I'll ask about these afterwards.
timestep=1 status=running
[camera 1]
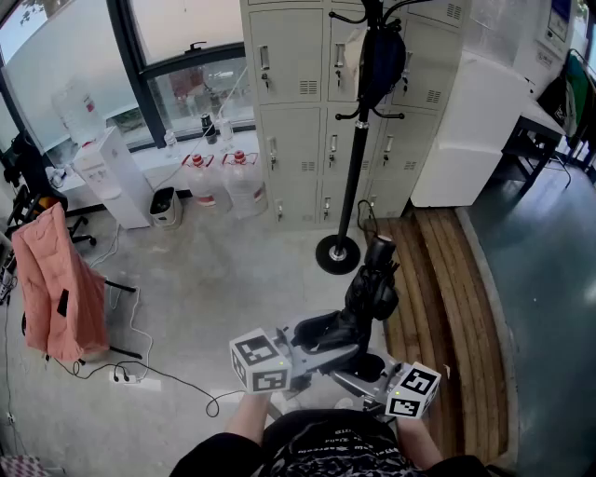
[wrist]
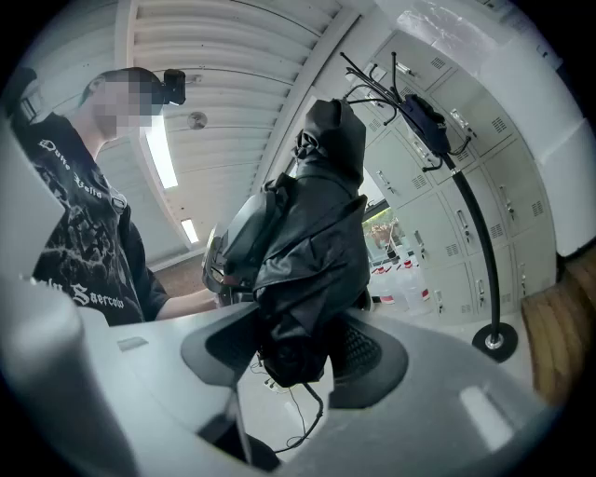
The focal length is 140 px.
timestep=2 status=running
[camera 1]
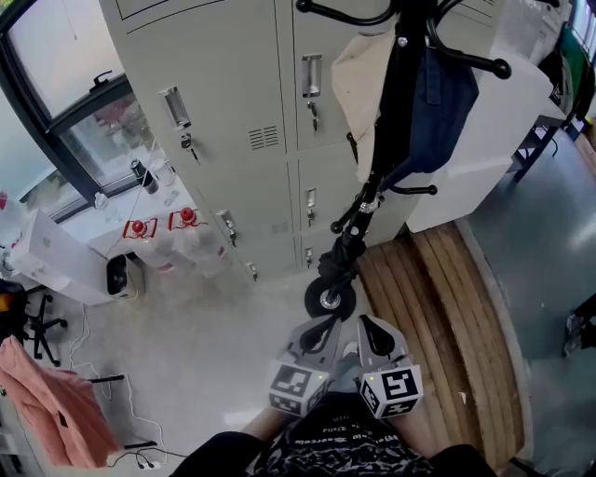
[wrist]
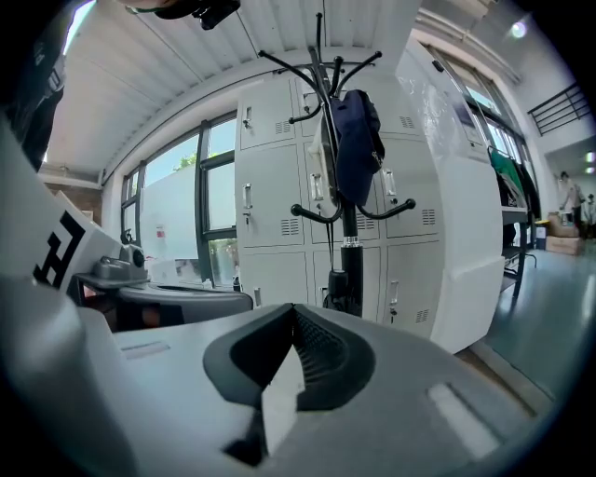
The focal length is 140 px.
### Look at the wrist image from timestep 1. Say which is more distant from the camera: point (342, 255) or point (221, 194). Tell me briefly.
The farther one is point (221, 194).

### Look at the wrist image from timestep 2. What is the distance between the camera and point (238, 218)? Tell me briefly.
Somewhere near 56.6 cm.

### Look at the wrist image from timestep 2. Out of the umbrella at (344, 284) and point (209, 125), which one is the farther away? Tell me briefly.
Point (209, 125) is the farther one.

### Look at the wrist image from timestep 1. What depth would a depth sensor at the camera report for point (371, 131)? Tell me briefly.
Close to 71.5 cm.

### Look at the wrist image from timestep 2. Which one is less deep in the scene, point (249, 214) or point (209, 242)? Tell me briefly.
It looks like point (249, 214) is nearer.

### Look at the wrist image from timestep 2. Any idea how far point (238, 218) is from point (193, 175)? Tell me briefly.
About 155.1 cm.

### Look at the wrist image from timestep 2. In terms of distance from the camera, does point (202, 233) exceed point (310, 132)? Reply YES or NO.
YES.

